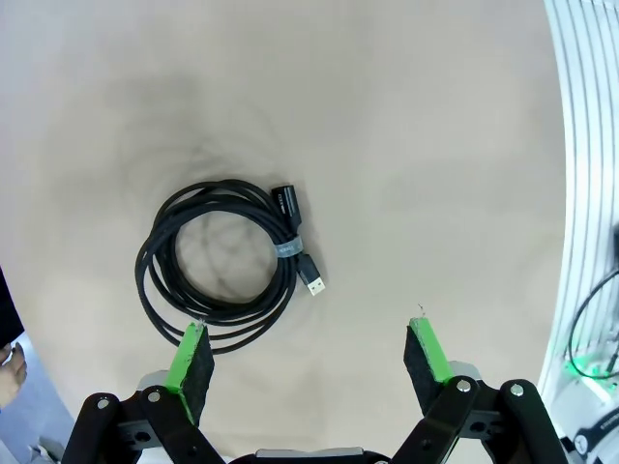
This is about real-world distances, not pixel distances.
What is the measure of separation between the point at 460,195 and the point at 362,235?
0.086 metres

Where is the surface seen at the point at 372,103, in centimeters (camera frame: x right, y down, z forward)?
(4.7, -9.9, 24.0)

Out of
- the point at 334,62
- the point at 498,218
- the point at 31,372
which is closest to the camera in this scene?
the point at 334,62

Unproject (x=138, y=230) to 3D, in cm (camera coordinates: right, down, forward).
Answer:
(-14.5, -0.7, 27.7)

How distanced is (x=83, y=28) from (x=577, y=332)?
0.783 metres

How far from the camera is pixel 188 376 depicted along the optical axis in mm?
106

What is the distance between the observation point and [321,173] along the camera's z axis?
0.257 meters

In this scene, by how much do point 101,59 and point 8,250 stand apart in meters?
0.239

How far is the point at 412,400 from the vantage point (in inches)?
12.61

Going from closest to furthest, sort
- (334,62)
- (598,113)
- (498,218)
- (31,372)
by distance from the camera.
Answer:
(334,62)
(498,218)
(598,113)
(31,372)

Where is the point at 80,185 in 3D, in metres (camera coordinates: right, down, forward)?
(-0.204, -0.048, 0.266)

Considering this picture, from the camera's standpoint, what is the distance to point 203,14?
22.2 cm

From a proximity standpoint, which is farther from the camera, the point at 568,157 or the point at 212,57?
the point at 568,157

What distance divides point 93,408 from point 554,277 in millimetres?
357

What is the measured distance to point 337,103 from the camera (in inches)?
9.51

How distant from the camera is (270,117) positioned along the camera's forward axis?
246mm

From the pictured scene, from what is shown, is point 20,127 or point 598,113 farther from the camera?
point 598,113

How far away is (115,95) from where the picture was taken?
0.242 m

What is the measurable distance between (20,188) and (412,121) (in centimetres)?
37.3

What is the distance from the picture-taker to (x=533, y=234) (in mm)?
264

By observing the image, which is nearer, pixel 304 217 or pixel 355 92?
pixel 355 92

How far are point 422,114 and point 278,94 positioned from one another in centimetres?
10.8

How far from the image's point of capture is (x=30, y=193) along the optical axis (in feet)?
0.885
